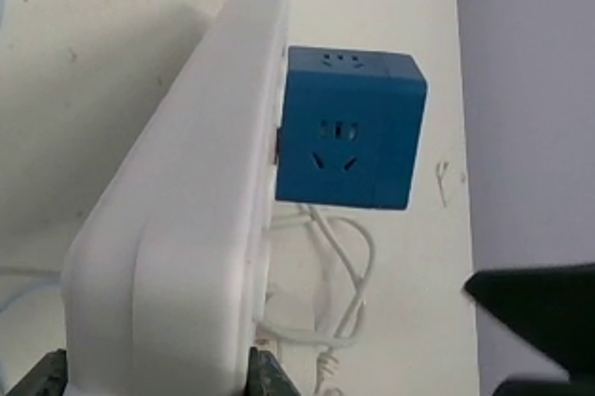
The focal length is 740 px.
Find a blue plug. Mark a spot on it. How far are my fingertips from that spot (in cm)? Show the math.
Where the fingertips would meet: pixel (160, 361), depth ~ 14.8 cm
Blue plug: pixel (355, 101), depth ~ 31.4 cm
Ahead = object depth - fingertip depth = 31.4 - 14.8 = 16.6 cm
Right of the fingertips ~ 7.4 cm
Down from the fingertips ~ -8.3 cm
Distance = sqrt(ahead**2 + right**2 + down**2) = sqrt(16.6**2 + 7.4**2 + (-8.3)**2) = 20.0 cm
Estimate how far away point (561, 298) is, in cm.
31.3
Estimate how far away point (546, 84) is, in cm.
80.1
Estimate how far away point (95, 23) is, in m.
0.327
